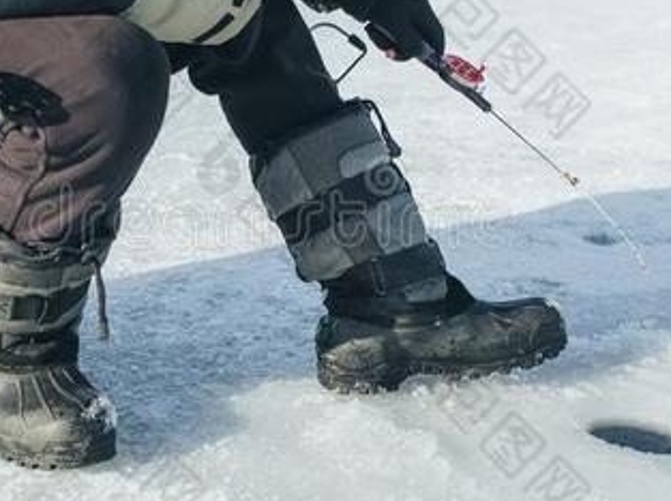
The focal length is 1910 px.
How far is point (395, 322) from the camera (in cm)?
234.7
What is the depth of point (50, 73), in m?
2.050
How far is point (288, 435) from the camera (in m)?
2.217
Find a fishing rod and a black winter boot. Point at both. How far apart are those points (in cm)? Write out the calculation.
Fishing rod: pixel (476, 95), depth ≈ 247.6 cm
Black winter boot: pixel (386, 266), depth ≈ 235.1 cm
Difference in the image plane ≈ 25.2 cm
Depth difference = 247.6 - 235.1 = 12.5 cm
Total distance = sqrt(difference in the image plane^2 + depth difference^2) = sqrt(25.2^2 + 12.5^2) = 28.1 cm
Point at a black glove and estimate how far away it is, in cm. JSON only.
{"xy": [391, 11], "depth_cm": 241.9}
